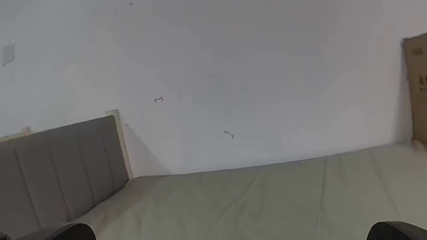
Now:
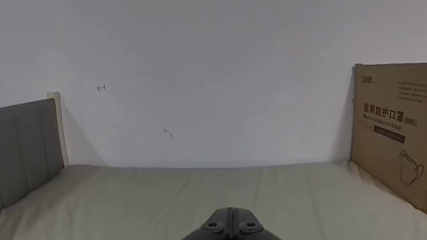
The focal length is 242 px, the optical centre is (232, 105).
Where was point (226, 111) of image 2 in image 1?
[284, 105]
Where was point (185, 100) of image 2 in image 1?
[242, 99]
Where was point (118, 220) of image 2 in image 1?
[187, 219]
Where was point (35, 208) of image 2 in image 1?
[102, 217]
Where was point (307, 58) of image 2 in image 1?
[354, 40]
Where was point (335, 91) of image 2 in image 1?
[388, 69]
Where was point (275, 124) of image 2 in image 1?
[333, 111]
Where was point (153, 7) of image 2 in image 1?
[197, 16]
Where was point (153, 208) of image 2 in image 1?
[221, 204]
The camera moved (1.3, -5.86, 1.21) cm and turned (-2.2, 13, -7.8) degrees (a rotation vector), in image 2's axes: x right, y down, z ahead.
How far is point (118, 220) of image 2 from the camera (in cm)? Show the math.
In image 1: (187, 219)
Lens distortion: too large to triangulate
Estimated depth ≈ 64.1 cm
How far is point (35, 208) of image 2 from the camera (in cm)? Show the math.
In image 1: (102, 217)
Lens distortion: too large to triangulate
Estimated depth ≈ 61.9 cm
